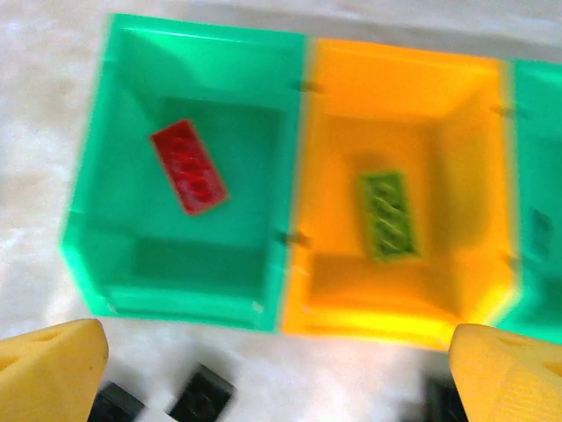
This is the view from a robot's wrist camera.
Would lifting the orange bin @ [414, 114] straight up in the picture leave it on the left side of the image? no
Would turning the camera left swing it away from or toward the orange bin @ [414, 114]? away from
Should the operator aim the camera further left or right to push the red lego @ [194, 176] out of the frame sooner? right
